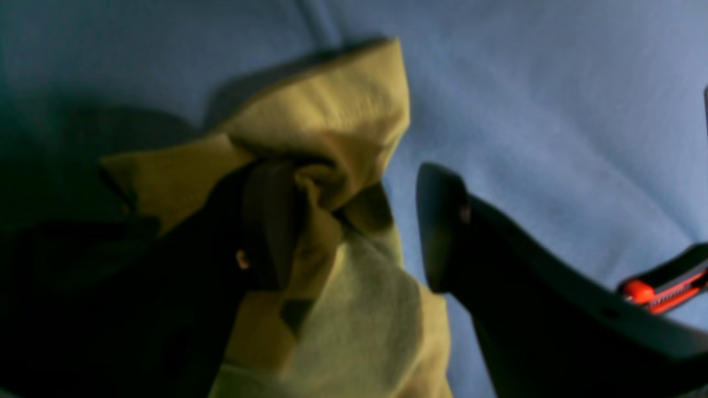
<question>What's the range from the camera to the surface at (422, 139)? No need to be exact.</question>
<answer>around 119 millimetres</answer>
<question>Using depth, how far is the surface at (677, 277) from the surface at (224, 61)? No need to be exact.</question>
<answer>around 285 millimetres</answer>
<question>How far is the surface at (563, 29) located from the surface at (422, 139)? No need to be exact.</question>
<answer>around 73 millimetres</answer>
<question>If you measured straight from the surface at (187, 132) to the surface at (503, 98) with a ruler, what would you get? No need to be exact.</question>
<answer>around 118 millimetres</answer>
